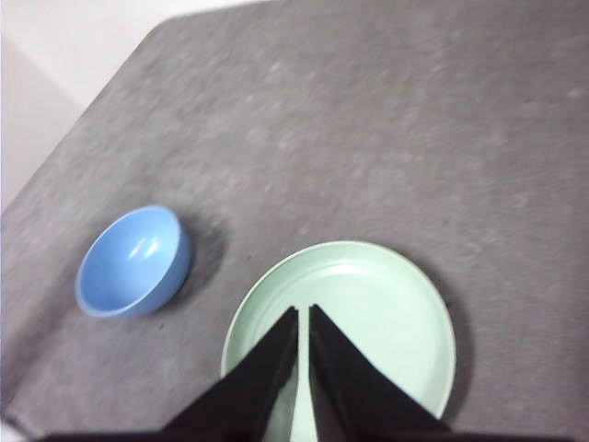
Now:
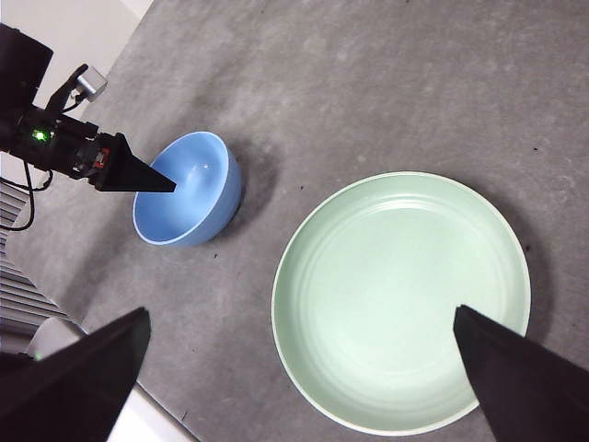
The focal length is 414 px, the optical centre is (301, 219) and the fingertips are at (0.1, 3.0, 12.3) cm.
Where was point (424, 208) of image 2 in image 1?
[362, 273]
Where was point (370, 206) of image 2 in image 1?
[314, 272]
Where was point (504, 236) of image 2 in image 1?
[429, 295]
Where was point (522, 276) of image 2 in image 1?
[446, 329]
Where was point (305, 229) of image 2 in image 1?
[253, 295]
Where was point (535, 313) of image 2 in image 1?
[460, 361]
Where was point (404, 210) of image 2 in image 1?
[344, 275]
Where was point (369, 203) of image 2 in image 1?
[313, 268]
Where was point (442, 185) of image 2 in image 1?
[375, 253]
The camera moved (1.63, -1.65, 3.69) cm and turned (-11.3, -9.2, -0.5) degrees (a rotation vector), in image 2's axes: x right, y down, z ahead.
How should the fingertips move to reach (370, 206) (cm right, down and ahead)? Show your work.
In image 1: (314, 272)
Lens distortion: small
Without the rotation = (314, 272) rotated by (11.3, 9.2, 0.5) degrees = (381, 190)
Disparity in y = 190 - 206 = -16 px
Pixels from centre = 190 - 219 = -29 px
Depth = (focal length * move down - pixels from centre * move ahead) / disparity = (414 * (-1.65) - (-29) * 3.69) / (-16) = (-683.1 - (-107.01)) / (-16) = -576.09 / (-16) = 36.0 cm
Right of the camera = (x - centre x) * depth / focal length = (370 - 301) * 36.0 / 414 = 6.0 cm
Down from the camera = (y - centre y) * depth / focal length = (206 - 219) * 36.0 / 414 = -1.1 cm
From the fingertips = (right, down, depth) - fingertips = (6.0, -1.1, 36.0) - (0.1, 3.0, 12.3) = (5.9, -4.1, 23.7) cm
Between the fingers? no
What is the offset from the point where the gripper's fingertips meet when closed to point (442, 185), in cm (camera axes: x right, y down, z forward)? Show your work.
In image 1: (375, 253)
Lens distortion: small, but the point shifts too little to triangulate reliably
Depth by eye ~ 32.8 cm
Right of the camera = (x - centre x) * depth / focal length = (442 - 301) * 32.8 / 414 = 11.2 cm
Down from the camera = (y - centre y) * depth / focal length = (185 - 219) * 32.8 / 414 = -2.7 cm
From the fingertips = (right, down, depth) - fingertips = (11.2, -2.7, 32.8) - (0.1, 3.0, 12.3) = (11.1, -5.7, 20.5) cm
Between the fingers? no
